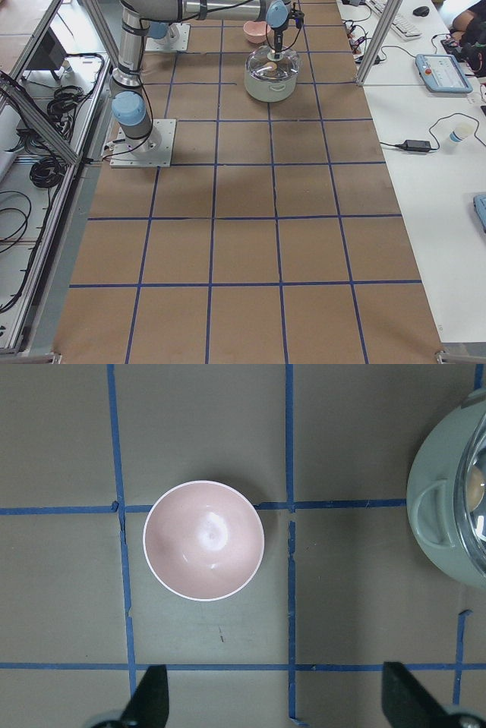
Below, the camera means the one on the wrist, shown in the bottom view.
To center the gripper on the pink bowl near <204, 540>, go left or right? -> left
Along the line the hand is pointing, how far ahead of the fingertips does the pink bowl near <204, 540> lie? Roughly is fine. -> 33 centimetres
